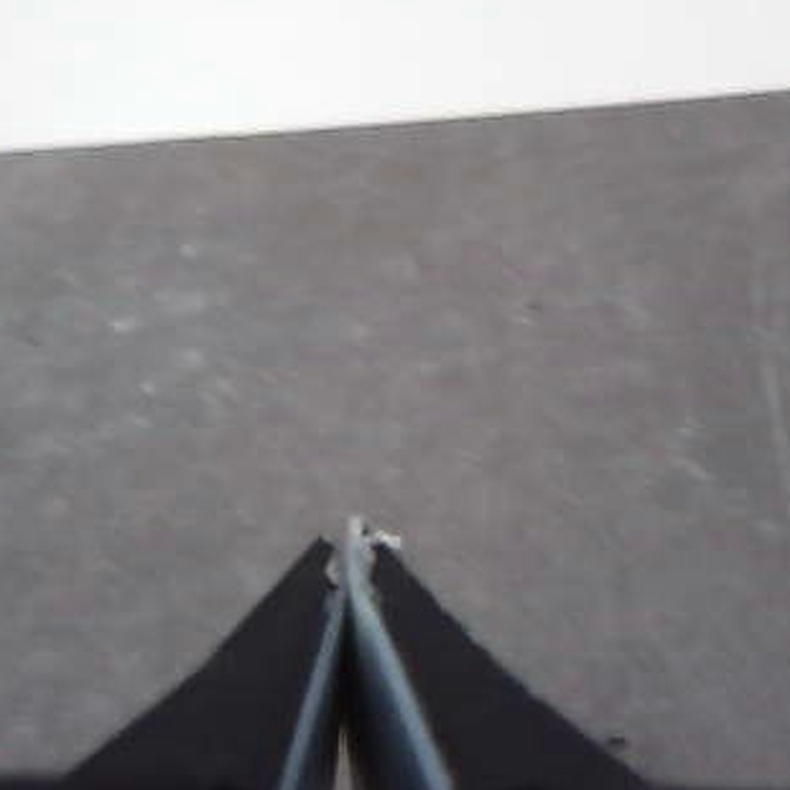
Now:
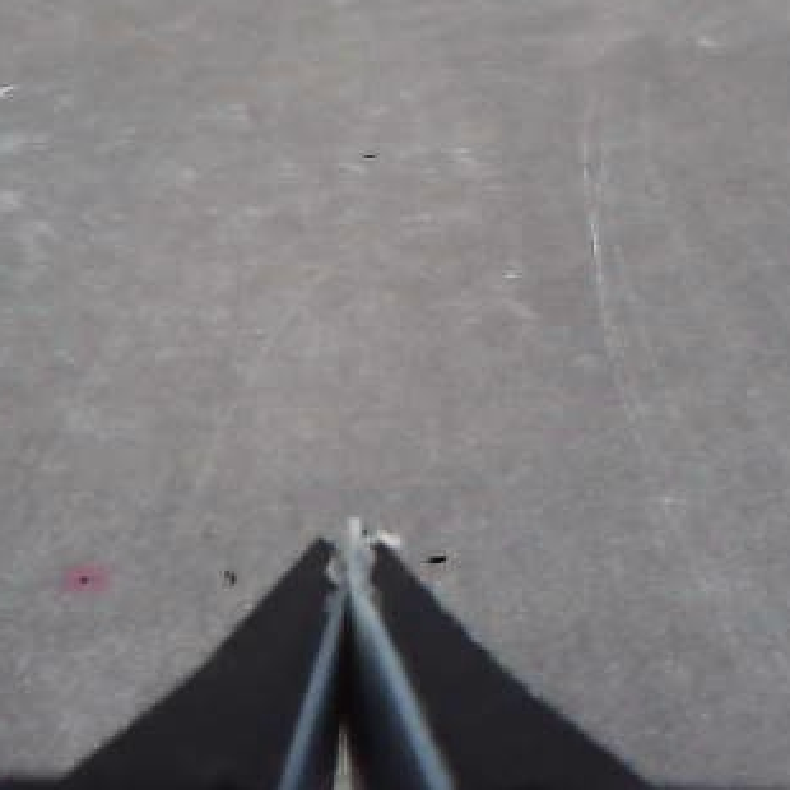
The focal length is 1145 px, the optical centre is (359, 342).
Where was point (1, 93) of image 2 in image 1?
[187, 252]
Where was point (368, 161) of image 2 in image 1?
[534, 315]
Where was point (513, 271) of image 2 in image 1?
[686, 429]
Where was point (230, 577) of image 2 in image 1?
hidden
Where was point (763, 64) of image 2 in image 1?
out of view
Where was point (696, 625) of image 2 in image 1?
out of view
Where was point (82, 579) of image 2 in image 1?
hidden
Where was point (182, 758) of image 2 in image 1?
on the gripper
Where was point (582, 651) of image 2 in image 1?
out of view
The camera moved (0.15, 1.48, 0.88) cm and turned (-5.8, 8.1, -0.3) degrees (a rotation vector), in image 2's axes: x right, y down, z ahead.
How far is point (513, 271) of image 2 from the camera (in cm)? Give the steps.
Match in image 1: (686, 429)
Lens distortion: small
With the camera's turn undone = (686, 429) rotated by (5.8, -8.1, 0.3) degrees = (516, 313)
Parallax in y = 313 − 271 = 42 px
Pixels from centre = 313 − 342 = -29 px
Depth = (focal length × move down − pixels from centre × move ahead) ÷ parallax = (1145 × 1.48 − (-29) × 0.88) ÷ 42 = (1694.6 − (-25.52)) ÷ 42 = 1720.12 ÷ 42 = 41.0 cm
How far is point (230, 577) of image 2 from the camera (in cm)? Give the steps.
Match in image 1: hidden, so can't triangulate
Estimated depth ≈ 29.1 cm
